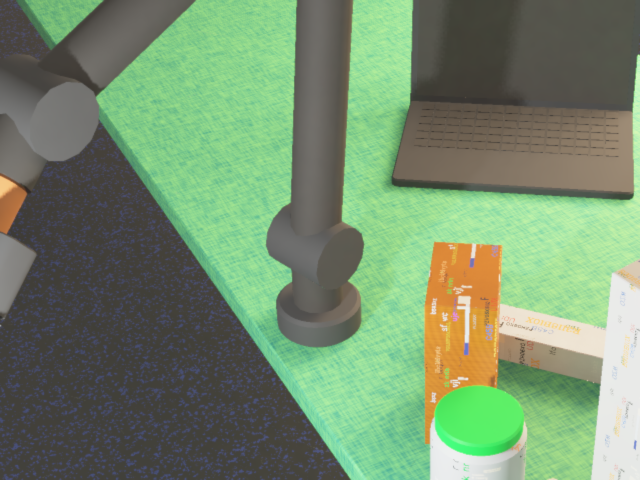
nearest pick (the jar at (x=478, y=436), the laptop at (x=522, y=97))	jar
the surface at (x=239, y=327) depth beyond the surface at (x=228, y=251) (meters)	0.95
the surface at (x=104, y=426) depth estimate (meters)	2.33
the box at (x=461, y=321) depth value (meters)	1.21
